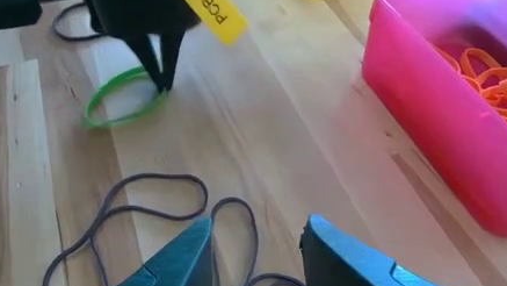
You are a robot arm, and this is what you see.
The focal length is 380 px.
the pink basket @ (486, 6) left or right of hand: right
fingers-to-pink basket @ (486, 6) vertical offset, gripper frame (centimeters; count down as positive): -7.2
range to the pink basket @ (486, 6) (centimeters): 30.1
